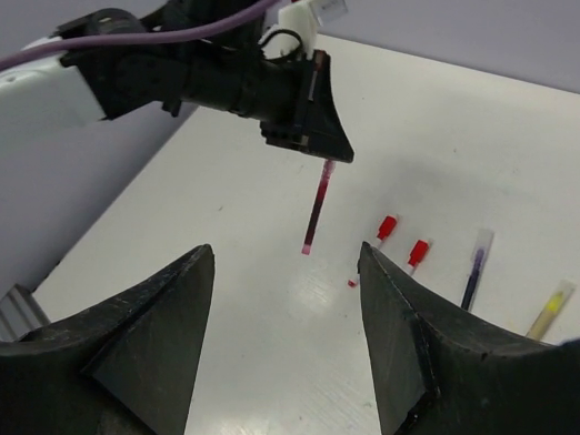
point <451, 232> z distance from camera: 539 millimeters
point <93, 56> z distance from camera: 309 millimeters
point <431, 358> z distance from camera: 64 millimeters
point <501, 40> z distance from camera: 576 millimeters
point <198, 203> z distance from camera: 729 millimeters
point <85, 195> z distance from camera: 817 millimeters
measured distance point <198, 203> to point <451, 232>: 403 millimeters
